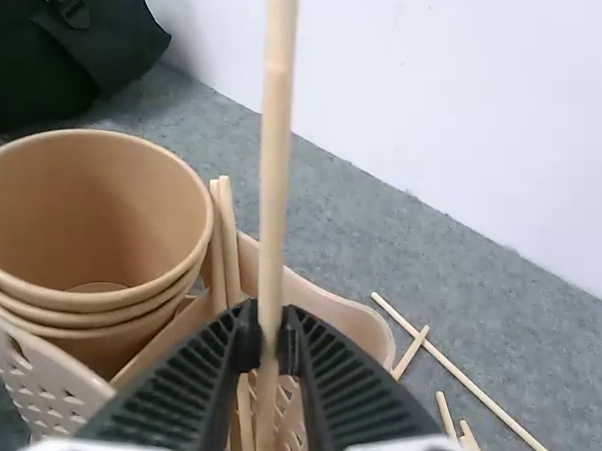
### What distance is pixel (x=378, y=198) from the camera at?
50.4 cm

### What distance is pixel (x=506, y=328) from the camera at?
39.5 cm

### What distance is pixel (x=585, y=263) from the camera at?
45.5 cm

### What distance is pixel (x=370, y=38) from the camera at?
46.3 cm

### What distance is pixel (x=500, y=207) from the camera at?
47.4 cm

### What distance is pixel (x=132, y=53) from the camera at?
48.8 cm

